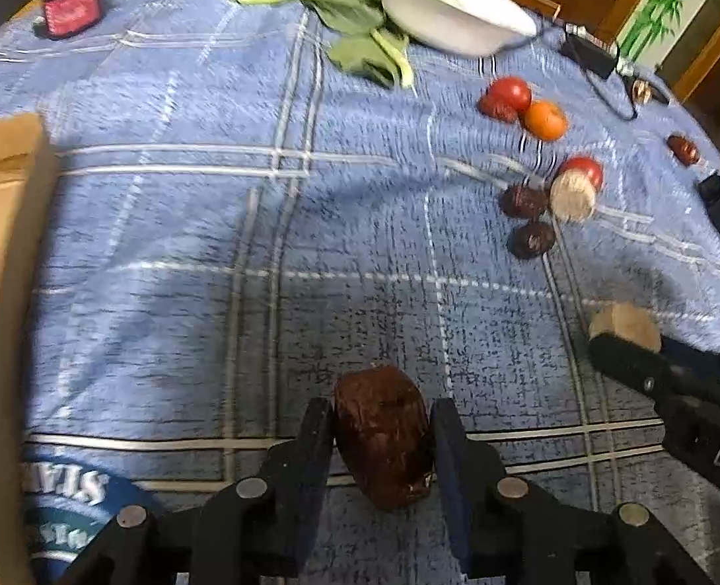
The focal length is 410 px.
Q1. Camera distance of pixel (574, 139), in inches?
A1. 10.5in

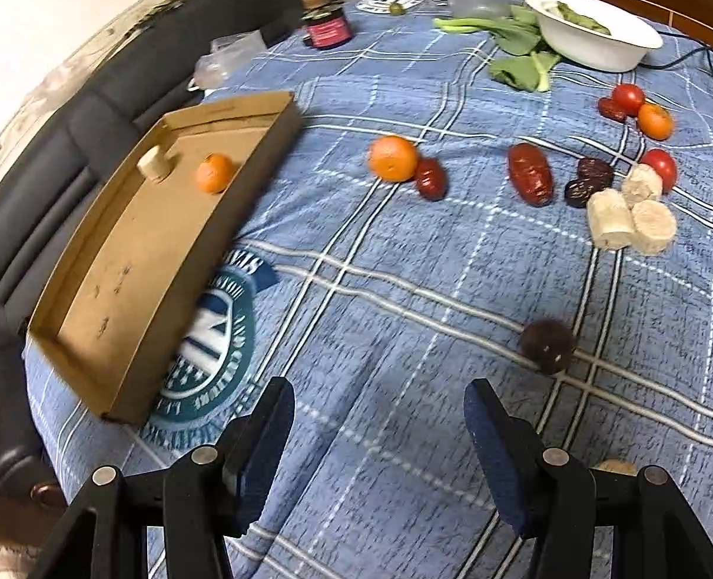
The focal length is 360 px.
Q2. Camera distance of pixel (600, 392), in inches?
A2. 5.6in

